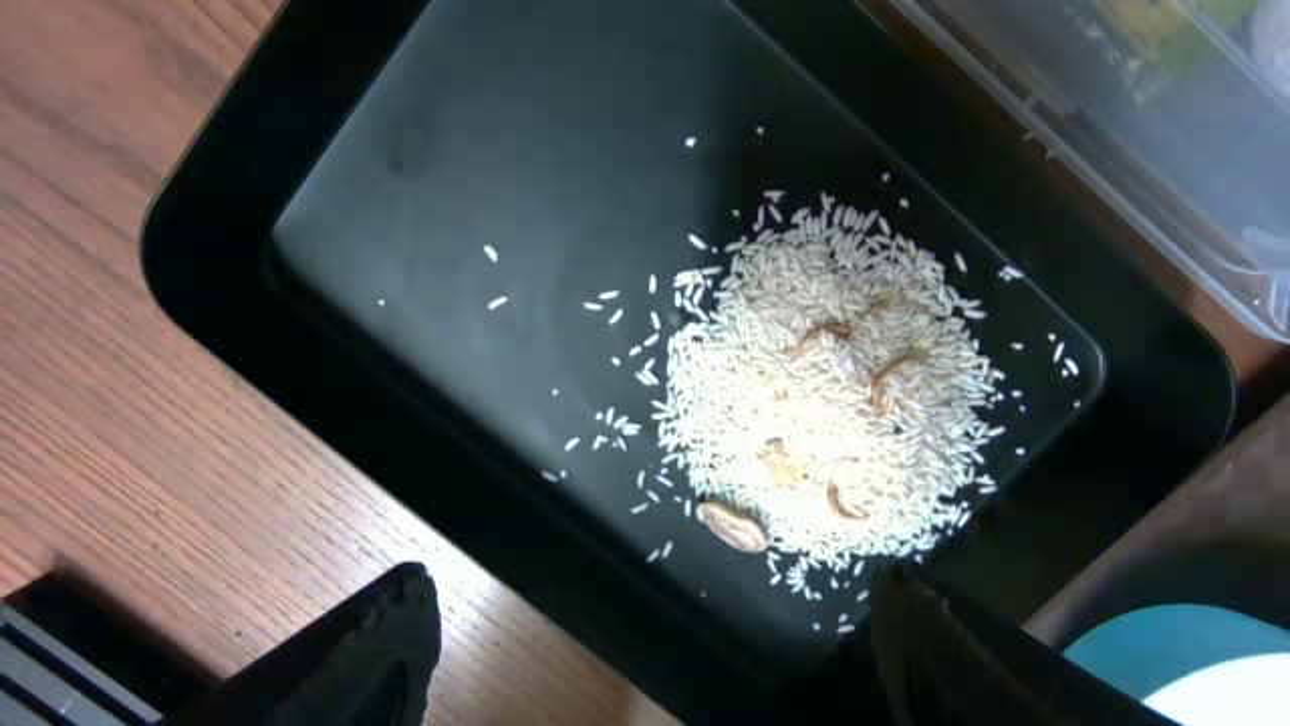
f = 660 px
(1) Quick one: is the rice at [831, 376] under 260 mm wide?
Solution: Yes
(2) Please estimate how far the black tray at [508, 148] lies from the rice at [831, 376]. [millimeters] Just the number.
Solution: 127
